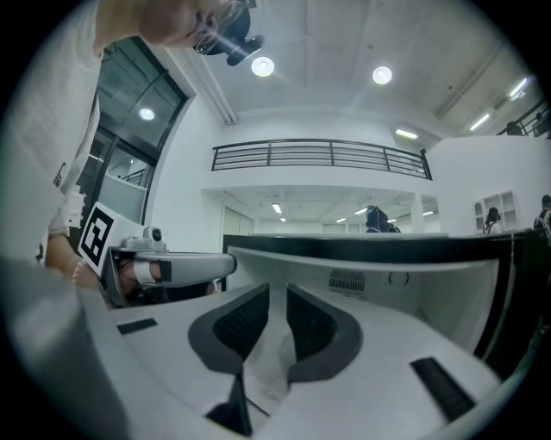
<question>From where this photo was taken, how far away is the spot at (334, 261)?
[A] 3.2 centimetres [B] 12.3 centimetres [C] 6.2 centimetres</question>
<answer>[B] 12.3 centimetres</answer>
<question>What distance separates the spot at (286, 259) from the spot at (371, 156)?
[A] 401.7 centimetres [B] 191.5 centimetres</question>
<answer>[A] 401.7 centimetres</answer>
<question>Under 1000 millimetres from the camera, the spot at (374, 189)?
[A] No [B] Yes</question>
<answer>[A] No</answer>
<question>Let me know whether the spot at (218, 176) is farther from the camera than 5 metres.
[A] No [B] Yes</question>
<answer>[A] No</answer>
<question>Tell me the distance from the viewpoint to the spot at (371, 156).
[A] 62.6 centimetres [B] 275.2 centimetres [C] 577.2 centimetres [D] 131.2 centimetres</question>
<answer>[B] 275.2 centimetres</answer>
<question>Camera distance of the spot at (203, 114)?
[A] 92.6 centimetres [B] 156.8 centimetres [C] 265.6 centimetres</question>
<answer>[C] 265.6 centimetres</answer>
